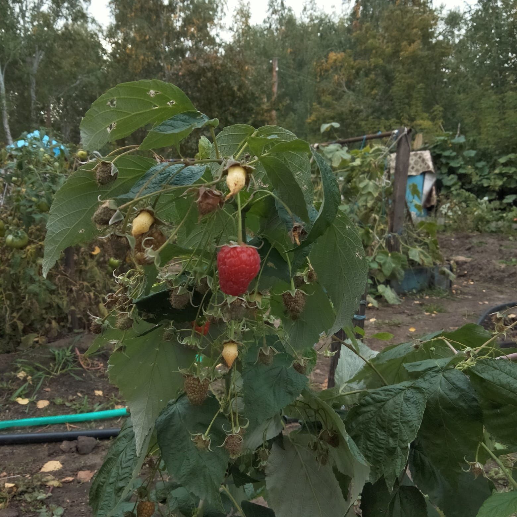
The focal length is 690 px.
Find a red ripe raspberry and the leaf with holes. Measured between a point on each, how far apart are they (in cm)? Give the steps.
Red ripe raspberry: pixel (237, 268), depth: about 35.0 cm
Leaf with holes: pixel (84, 205), depth: about 37.6 cm
Offset across the image: about 9.0 cm
Depth offset = 37.6 - 35.0 = 2.6 cm
Total distance = sqrt(offset across the image^2 + depth offset^2) = sqrt(9.0^2 + 2.6^2) = 9.4 cm
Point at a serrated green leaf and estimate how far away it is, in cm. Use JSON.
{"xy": [148, 377], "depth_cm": 39.5}
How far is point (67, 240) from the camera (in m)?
0.379
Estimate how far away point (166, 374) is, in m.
0.393
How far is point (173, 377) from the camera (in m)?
0.393
